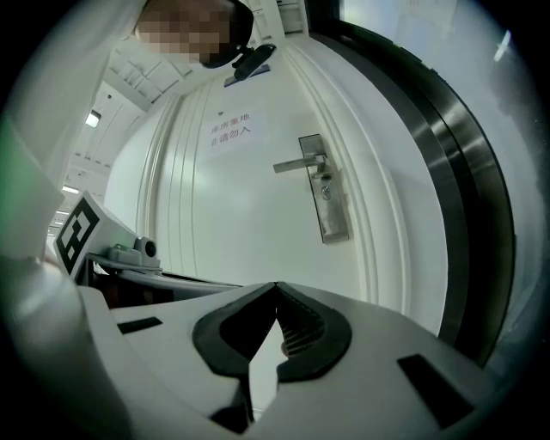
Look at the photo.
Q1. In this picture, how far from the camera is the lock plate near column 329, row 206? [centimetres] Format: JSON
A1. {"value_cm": 31.9}

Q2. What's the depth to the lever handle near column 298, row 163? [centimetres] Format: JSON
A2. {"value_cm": 29.5}

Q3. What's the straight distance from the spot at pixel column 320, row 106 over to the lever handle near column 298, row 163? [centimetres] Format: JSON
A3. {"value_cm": 26.1}

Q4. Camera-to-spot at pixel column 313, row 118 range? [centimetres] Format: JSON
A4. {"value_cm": 37.2}

